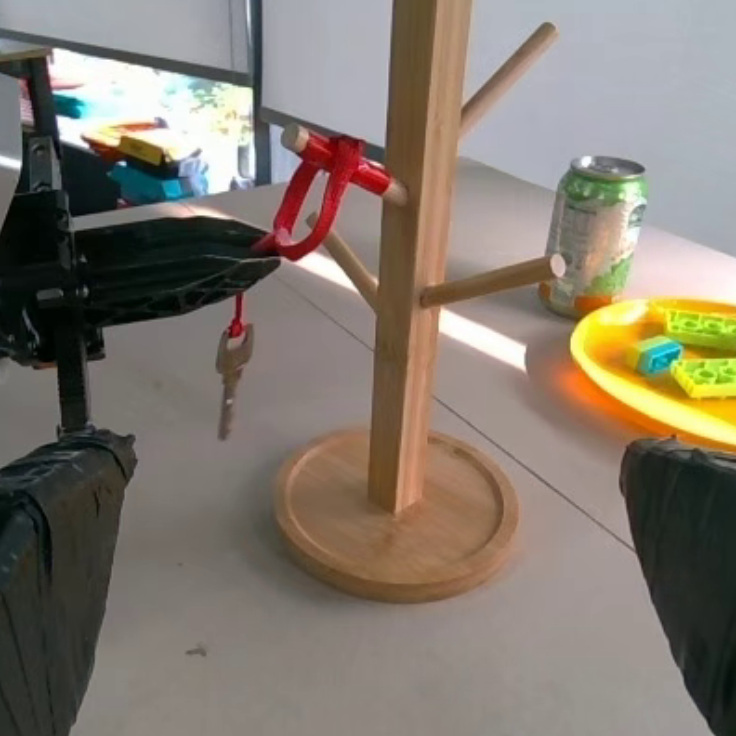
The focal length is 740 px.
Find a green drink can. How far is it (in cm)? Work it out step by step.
Pixel: (601, 196)
Edges: (551, 229), (635, 245)
Span in pixels = √((635 − 551)² + (245 − 229)²) = 86 px
Actual span ≈ 6.1 cm
Distance from the camera = focal length × actual span ÷ span in pixels = 740 × 6.1 ÷ 86 = 52.5 cm
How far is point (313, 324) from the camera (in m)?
0.563
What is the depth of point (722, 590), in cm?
7.7
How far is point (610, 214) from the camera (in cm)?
52.5
